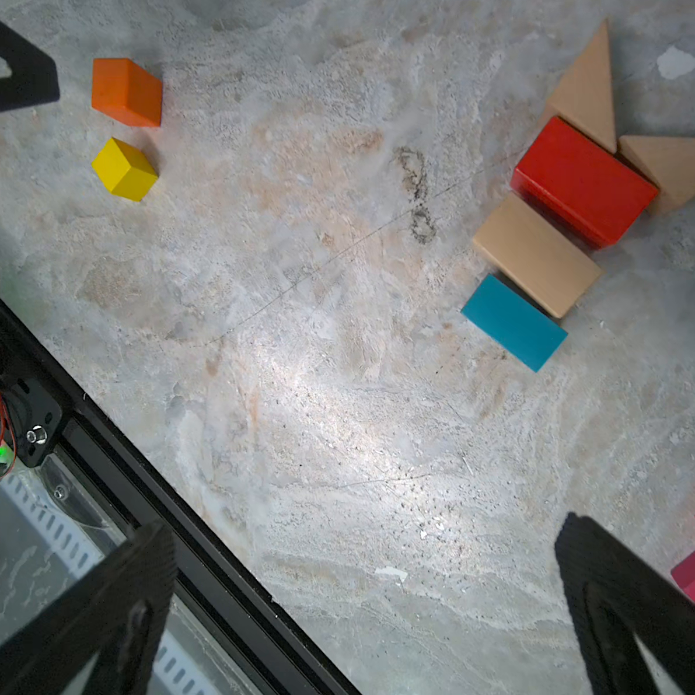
**Question:** Suppose the image is mirrored top-to-bottom; is the red bar @ [583, 179] then positioned higher in it than the teal bar @ [512, 320]?
**Answer:** no

**Question:** If the tan bar @ [534, 255] were pushed directly away from the centre of the photo, which way would it move in the image, right or left?
**Answer:** right

